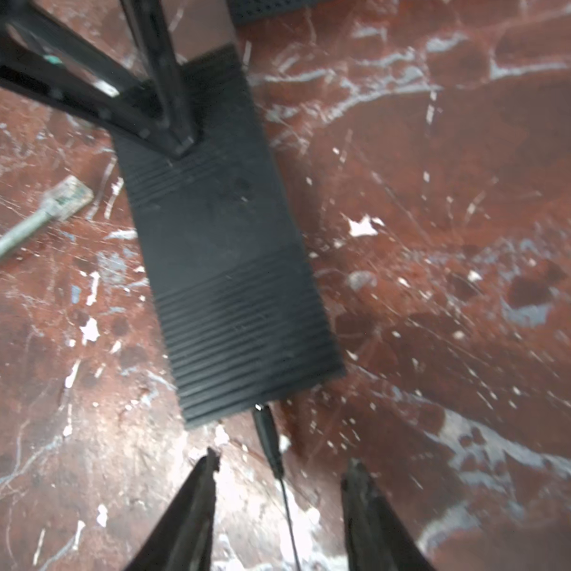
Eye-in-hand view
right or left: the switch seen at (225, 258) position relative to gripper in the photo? Left.
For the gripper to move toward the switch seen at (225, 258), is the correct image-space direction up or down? Up.
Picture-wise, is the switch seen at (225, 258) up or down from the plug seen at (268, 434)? Up.
